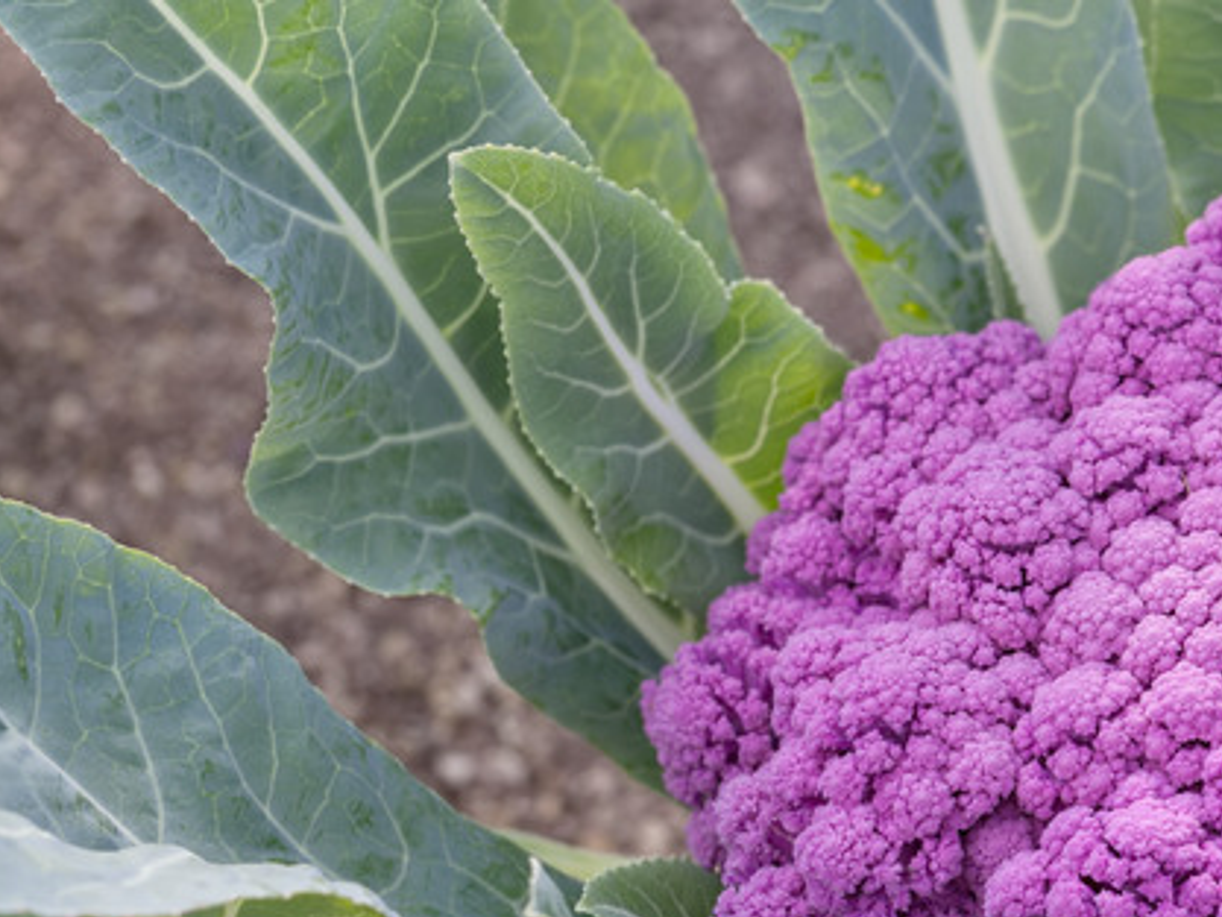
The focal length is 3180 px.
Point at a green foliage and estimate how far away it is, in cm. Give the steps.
Pixel: (643, 364)
Opposite edges: (496, 147), (737, 575)
Span in the image = sqrt((737 - 496)**2 + (575 - 147)**2) = 491 px
Physical span ~ 7.9 cm
Distance = focal length * physical span / span in the image = 3180 * 7.9 / 491 = 51.2 cm
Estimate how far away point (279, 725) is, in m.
0.48
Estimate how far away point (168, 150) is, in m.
0.49
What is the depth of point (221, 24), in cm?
49.2
